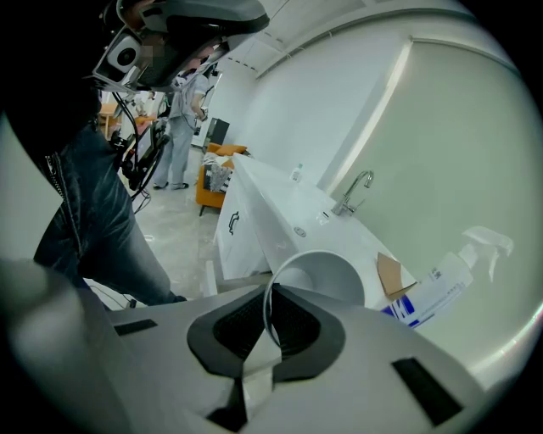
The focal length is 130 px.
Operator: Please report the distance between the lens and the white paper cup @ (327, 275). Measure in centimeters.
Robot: 11.9 cm from the camera.
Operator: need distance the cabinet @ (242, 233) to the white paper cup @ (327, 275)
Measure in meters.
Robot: Around 0.453 m.
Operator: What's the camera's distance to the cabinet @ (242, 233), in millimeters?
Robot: It's roughly 532 mm from the lens.
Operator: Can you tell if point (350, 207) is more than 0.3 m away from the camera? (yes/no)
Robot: Yes.
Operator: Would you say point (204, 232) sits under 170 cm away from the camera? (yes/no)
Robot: Yes.
